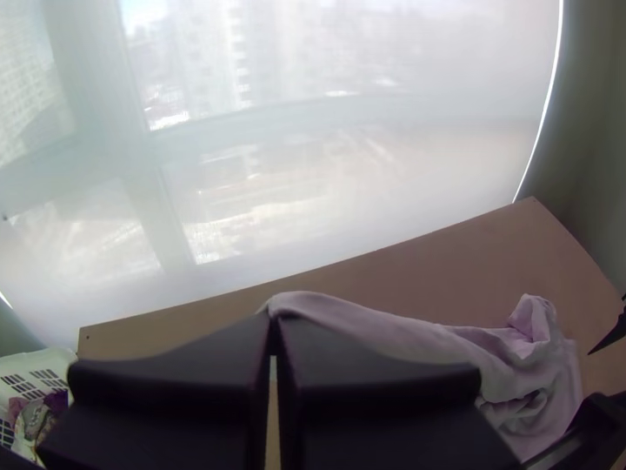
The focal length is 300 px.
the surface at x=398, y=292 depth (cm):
52
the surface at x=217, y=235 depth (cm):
70
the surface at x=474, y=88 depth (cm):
67
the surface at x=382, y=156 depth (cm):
72
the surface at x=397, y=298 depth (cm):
50
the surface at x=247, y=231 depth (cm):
72
